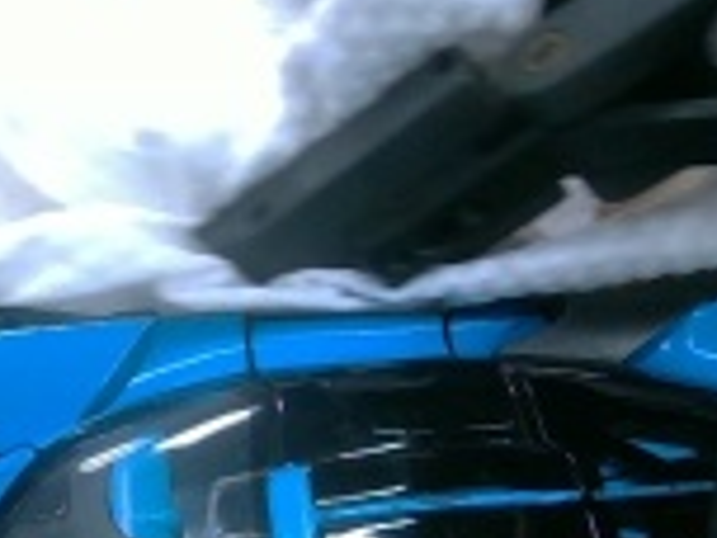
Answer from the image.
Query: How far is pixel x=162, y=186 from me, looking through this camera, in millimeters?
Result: Roughly 119 mm.
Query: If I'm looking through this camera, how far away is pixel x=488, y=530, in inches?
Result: Roughly 3.8 in.
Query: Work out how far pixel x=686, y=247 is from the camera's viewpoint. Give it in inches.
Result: Roughly 4.8 in.
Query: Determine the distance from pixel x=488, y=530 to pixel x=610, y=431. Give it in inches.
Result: Roughly 0.6 in.
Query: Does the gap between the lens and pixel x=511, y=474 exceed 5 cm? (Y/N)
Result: Y.
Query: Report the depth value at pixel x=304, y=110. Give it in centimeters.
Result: Roughly 11.8 cm.
